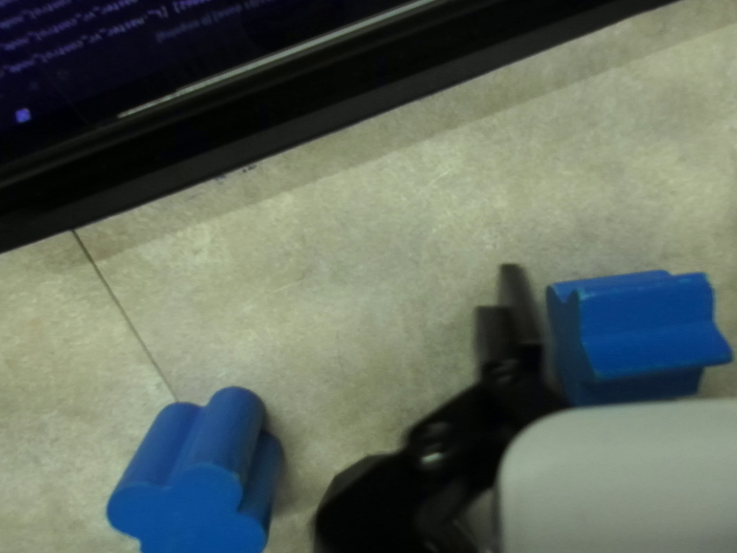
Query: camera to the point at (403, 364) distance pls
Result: 18.8 cm
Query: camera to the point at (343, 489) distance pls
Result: 9.7 cm
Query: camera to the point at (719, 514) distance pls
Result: 6.2 cm
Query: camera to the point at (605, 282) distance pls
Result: 16.1 cm
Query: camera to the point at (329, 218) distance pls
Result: 17.0 cm
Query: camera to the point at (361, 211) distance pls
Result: 17.0 cm
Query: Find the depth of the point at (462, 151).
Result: 16.4 cm
